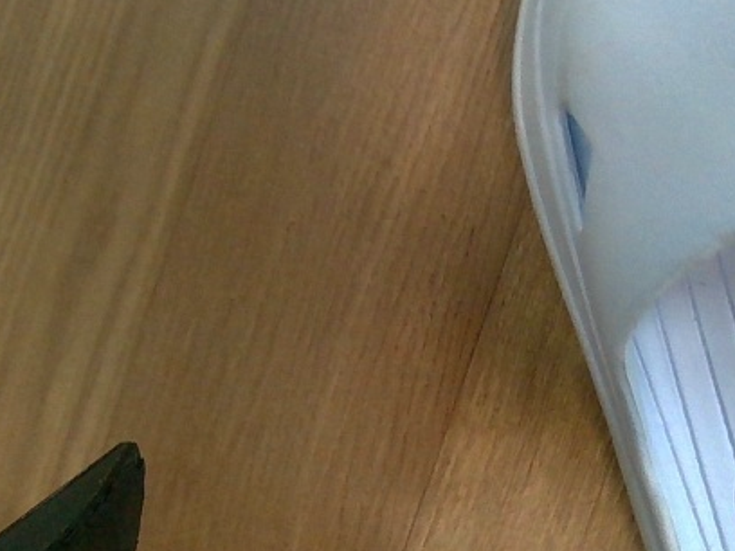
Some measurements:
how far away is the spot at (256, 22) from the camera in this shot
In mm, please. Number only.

222

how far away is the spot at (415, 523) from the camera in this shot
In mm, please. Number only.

204

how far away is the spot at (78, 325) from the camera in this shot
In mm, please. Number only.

223

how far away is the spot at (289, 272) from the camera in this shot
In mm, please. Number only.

215

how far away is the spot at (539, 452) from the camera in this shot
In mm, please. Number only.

199

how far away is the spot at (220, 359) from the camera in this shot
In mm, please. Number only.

217

